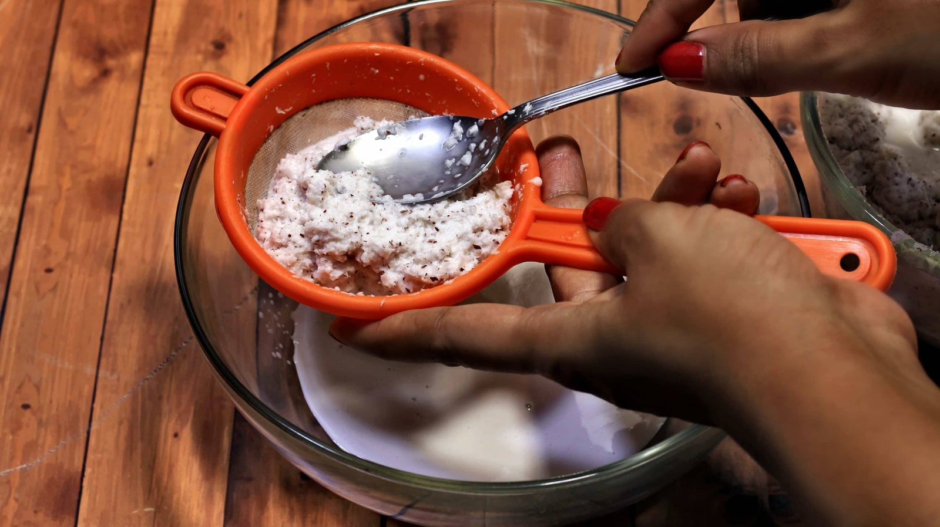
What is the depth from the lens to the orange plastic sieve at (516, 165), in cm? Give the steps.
Edges: (251, 269), (881, 232)
Physical size parallel to the image plane: about 21.4 cm
Size in pixels = sqrt((881 - 251)^2 + (269 - 232)^2) = 631 px
Focal length: about 1510 px
Distance from the camera = focal length * physical size / size in pixels = 1510 * 21.4 / 631 = 51.2 cm
